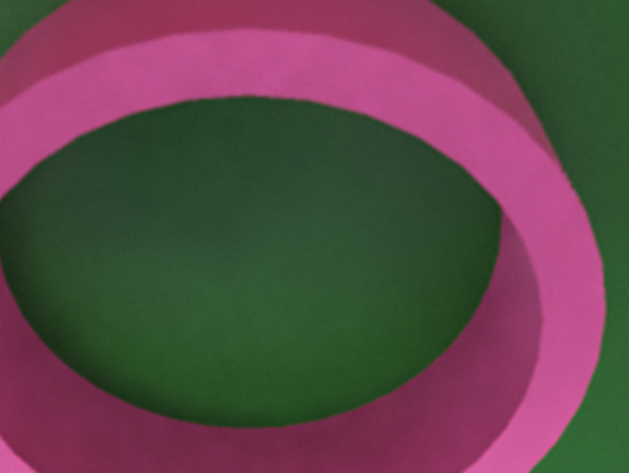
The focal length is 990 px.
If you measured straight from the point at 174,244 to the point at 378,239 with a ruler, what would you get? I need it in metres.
Close to 0.031 m.
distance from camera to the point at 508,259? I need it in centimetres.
It's 14.6 cm away.
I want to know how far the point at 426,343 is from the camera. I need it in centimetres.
Its depth is about 16.2 cm.
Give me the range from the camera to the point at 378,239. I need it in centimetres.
15.0 cm from the camera.
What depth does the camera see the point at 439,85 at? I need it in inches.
4.3 in from the camera.
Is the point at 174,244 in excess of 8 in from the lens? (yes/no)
no
